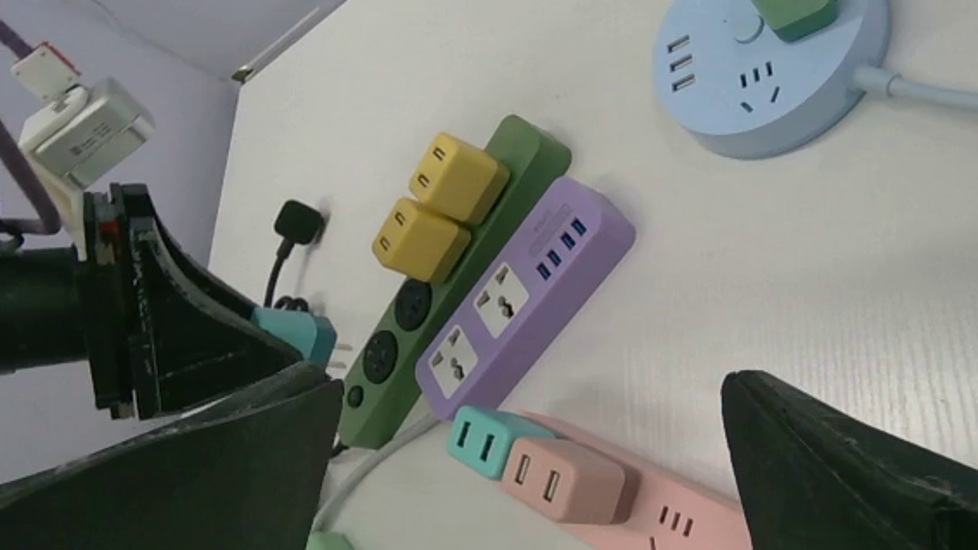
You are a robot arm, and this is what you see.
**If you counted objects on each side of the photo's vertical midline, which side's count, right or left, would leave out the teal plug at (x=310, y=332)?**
right

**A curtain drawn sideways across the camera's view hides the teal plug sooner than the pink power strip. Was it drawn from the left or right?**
left

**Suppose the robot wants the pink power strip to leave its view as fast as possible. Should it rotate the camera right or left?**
left

